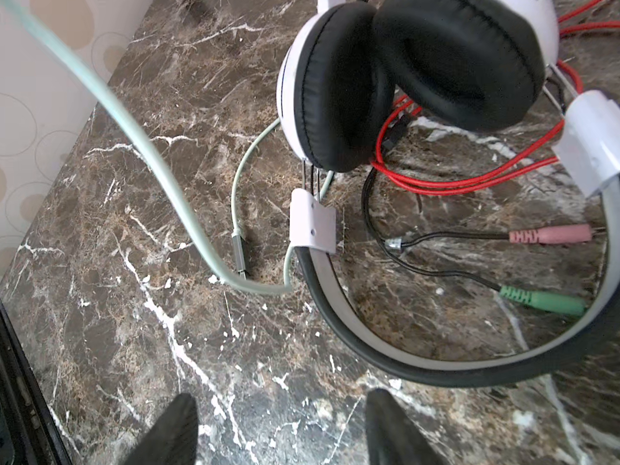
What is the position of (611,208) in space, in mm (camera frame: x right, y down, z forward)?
(134, -10, 158)

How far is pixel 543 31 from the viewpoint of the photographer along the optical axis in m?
0.15

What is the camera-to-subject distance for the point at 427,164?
0.783 ft

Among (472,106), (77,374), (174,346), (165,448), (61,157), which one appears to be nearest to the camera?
(165,448)

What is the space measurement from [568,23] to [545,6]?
98 millimetres

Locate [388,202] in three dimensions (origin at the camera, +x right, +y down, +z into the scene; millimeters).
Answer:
(56, -21, 243)

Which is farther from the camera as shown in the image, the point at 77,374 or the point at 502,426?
the point at 77,374

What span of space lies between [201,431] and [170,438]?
0.21m

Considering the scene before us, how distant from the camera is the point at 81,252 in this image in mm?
436

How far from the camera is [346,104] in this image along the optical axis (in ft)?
0.67

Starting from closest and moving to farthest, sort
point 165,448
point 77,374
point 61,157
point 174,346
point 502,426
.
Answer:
point 165,448 < point 502,426 < point 174,346 < point 77,374 < point 61,157

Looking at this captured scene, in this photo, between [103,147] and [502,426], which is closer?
[502,426]

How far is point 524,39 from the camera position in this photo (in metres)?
0.15

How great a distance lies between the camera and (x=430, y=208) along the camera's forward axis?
22.7cm

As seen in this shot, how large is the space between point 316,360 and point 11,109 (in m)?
0.70

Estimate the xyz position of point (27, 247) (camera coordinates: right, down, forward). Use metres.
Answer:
(-0.503, 0.026, 0.534)

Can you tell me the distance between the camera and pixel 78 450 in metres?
0.31

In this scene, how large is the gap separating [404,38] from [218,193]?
0.22 metres

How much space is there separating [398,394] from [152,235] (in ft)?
0.99

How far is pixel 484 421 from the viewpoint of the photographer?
0.587 ft

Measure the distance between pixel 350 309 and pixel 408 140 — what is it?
12.7 centimetres

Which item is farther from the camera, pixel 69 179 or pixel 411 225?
pixel 69 179

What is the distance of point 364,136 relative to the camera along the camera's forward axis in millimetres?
233
